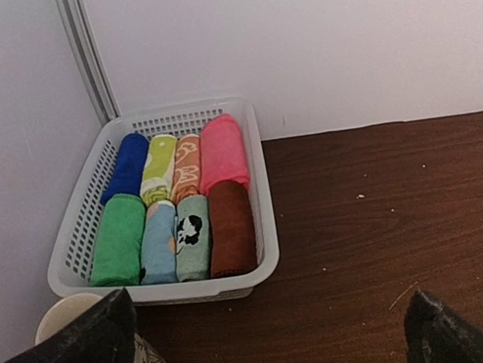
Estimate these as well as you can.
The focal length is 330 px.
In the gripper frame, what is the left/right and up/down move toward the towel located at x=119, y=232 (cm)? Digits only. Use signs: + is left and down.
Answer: [+19.3, +17.6]
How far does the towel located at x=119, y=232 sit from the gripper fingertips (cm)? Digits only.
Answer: 35.4
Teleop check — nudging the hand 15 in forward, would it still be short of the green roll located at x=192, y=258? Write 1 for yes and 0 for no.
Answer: 0
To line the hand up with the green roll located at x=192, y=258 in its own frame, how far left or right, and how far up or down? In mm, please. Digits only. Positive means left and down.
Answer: [+89, +180]
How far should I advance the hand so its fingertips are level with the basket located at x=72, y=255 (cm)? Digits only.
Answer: 18.8
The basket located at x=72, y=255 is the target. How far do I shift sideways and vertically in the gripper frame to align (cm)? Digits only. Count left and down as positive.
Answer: [+24.1, +17.9]
